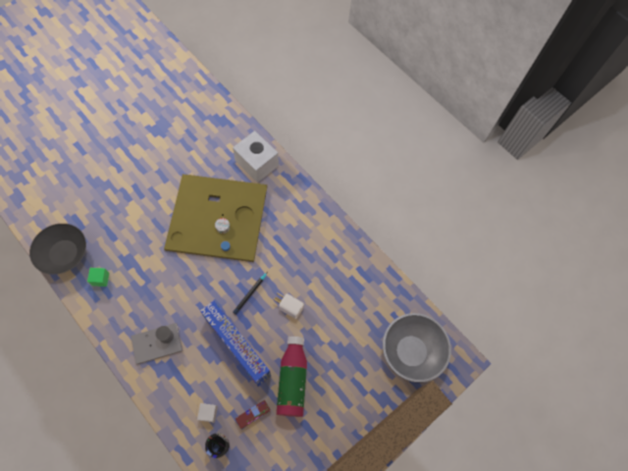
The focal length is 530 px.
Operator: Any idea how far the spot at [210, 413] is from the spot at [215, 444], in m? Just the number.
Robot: 0.056
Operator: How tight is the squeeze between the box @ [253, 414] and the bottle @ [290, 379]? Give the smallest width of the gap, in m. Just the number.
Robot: 0.011
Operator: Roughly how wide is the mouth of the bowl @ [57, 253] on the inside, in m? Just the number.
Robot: 0.105
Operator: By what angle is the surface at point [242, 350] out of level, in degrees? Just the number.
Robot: 0
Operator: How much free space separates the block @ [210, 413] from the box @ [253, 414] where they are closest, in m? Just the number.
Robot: 0.036
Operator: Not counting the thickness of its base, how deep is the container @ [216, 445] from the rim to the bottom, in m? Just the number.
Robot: 0.041
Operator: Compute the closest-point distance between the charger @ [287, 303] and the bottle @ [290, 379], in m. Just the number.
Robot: 0.040
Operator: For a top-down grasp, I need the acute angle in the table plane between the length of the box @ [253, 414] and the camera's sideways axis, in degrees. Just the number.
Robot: 31
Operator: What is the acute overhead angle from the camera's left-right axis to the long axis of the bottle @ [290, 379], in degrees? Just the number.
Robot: 86
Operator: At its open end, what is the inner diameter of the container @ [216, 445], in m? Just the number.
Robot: 0.030
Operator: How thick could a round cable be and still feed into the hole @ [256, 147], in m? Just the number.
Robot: 0.031
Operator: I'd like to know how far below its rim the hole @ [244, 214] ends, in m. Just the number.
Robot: 0.007
